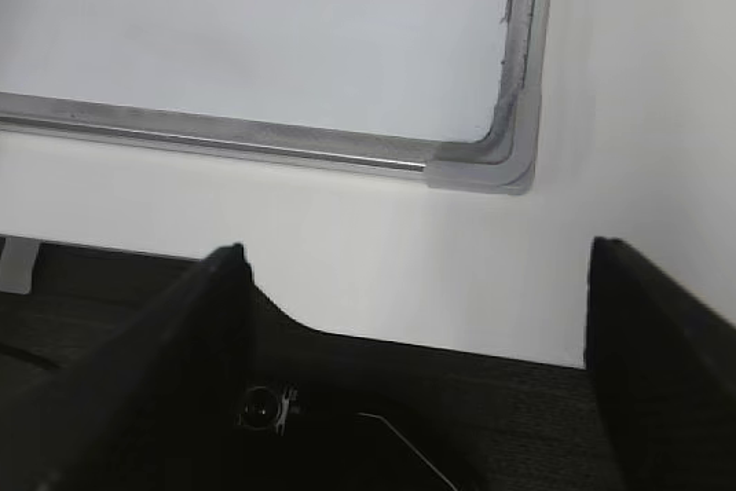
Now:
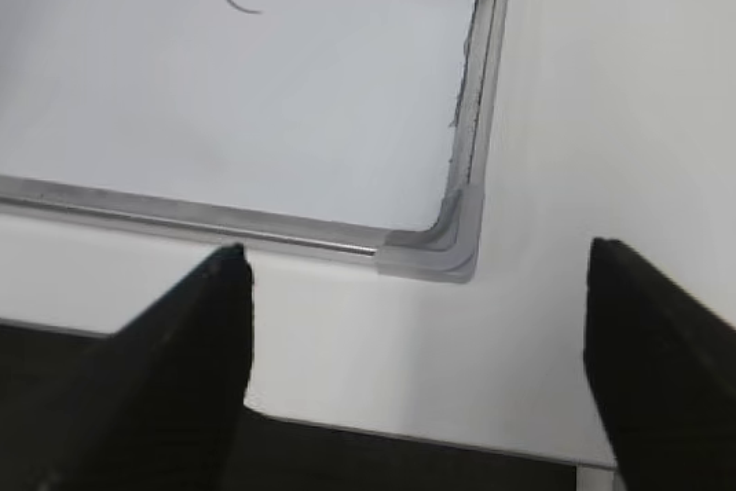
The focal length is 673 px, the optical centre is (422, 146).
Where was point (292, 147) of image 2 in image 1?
[328, 54]
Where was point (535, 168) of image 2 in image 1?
[599, 65]
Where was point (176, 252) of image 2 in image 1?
[217, 171]
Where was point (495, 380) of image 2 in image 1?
[557, 298]
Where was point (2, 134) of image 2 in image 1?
[26, 51]
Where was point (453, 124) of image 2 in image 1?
[505, 19]
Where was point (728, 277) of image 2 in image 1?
out of view
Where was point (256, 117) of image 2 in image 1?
[287, 21]
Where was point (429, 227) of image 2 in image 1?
[482, 137]
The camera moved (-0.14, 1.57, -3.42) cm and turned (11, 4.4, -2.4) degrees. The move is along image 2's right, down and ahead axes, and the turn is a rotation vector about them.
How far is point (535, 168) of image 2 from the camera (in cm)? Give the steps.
Match in image 1: (599, 65)
Lens distortion: small
Without the rotation = (599, 65) rotated by (-11, -4.4, 2.4) degrees = (545, 201)
Shift in y = 201 - 168 = 33 px
Pixels from centre = 201 - 146 = 55 px
Depth = (focal length · move down - pixels from centre · move ahead) / shift = (673 · 1.57 - 55 · (-3.42)) / 33 = (1056.61 - (-188.1)) / 33 = 1244.71 / 33 = 37.7 cm
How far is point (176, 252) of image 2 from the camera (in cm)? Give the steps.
Match in image 1: (217, 171)
Lens distortion: small
Without the rotation = (217, 171) rotated by (-11, -4.4, 2.4) degrees = (149, 295)
Shift in y = 295 - 252 = 43 px
Pixels from centre = 295 - 146 = 149 px
Depth = (focal length · move down - pixels from centre · move ahead) / shift = (673 · 1.57 - 149 · (-3.42)) / 43 = (1056.61 - (-509.58)) / 43 = 1566.19 / 43 = 36.4 cm
